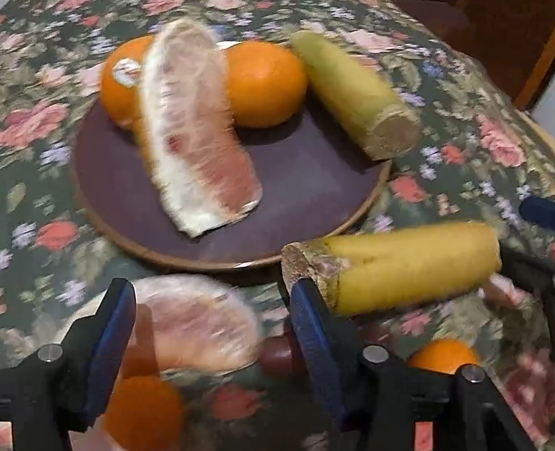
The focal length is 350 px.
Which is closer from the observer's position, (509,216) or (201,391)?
(201,391)

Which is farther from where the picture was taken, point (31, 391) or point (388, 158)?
point (388, 158)

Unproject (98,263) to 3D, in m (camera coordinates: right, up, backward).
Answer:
(-0.088, -0.021, -0.157)

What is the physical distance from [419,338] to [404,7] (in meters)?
2.029

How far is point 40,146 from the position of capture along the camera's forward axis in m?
0.190

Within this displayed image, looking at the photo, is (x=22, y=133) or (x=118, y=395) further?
(x=22, y=133)

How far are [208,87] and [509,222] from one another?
211 mm

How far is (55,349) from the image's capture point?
2.74 inches

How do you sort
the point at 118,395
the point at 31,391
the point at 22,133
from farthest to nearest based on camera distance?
the point at 22,133, the point at 118,395, the point at 31,391

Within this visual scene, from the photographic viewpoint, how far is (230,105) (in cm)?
18.2

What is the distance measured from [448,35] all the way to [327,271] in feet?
6.476

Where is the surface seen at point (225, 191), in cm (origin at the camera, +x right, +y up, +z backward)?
(-2.5, 1.7, -16.7)

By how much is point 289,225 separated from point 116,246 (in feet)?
0.291

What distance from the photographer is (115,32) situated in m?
0.284

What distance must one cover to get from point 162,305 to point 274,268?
58 millimetres

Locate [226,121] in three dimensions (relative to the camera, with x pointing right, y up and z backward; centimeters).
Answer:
(-2.5, 5.3, -17.1)

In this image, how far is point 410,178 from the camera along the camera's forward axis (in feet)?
0.669

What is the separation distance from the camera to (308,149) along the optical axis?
0.686 ft

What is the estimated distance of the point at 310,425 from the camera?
0.431ft

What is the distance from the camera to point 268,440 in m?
0.126

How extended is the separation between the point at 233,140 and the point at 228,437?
0.454 feet

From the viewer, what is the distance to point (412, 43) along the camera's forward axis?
315 mm

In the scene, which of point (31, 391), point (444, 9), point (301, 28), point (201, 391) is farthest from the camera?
point (444, 9)
